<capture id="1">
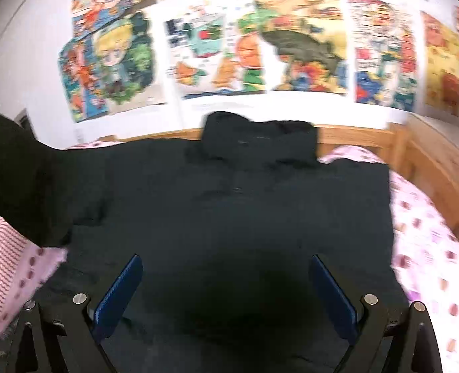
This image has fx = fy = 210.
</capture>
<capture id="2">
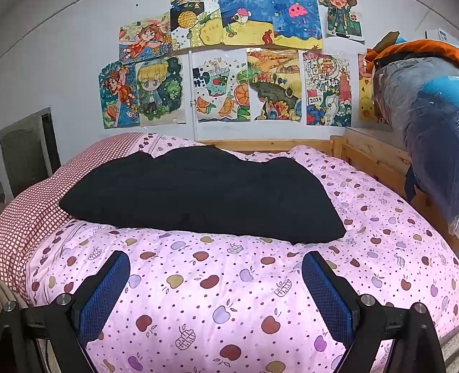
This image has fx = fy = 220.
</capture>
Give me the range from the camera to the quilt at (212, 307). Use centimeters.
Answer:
Measured from the camera, the quilt at (212, 307) is 19.3 cm away.
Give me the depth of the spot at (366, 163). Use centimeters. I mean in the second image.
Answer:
Relative to the camera, the spot at (366, 163) sits at a depth of 73.3 cm.
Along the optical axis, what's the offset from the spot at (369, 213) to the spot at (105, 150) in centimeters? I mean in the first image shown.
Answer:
The distance from the camera to the spot at (105, 150) exceeds that to the spot at (369, 213) by 13.3 cm.
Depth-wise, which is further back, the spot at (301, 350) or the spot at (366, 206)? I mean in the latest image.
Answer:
Out of the spot at (301, 350) and the spot at (366, 206), the one further from the camera is the spot at (366, 206).
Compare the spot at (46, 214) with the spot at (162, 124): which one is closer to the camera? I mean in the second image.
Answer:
When the spot at (46, 214) and the spot at (162, 124) are compared by distance to the camera, the closer is the spot at (46, 214).
